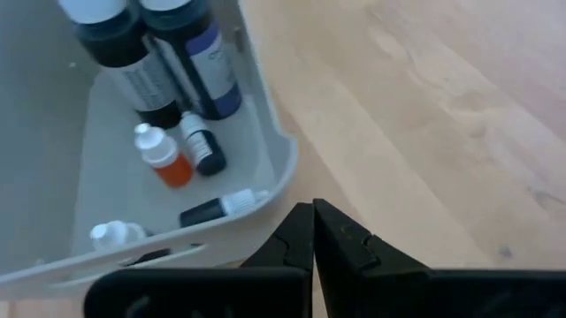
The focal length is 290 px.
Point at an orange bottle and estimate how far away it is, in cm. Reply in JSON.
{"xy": [157, 147], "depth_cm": 14.7}
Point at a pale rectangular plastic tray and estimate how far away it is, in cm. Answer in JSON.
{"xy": [122, 193], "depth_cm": 18.0}
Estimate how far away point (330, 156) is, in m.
0.186
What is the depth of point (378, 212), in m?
0.167
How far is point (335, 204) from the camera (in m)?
0.171
